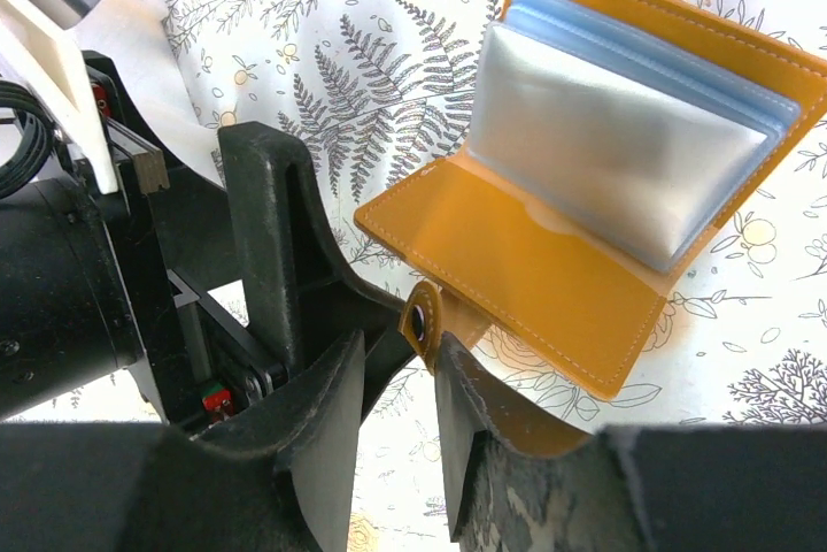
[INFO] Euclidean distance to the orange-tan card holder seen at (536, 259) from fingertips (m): 0.059
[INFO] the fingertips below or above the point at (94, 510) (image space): above
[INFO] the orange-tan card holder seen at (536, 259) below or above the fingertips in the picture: above
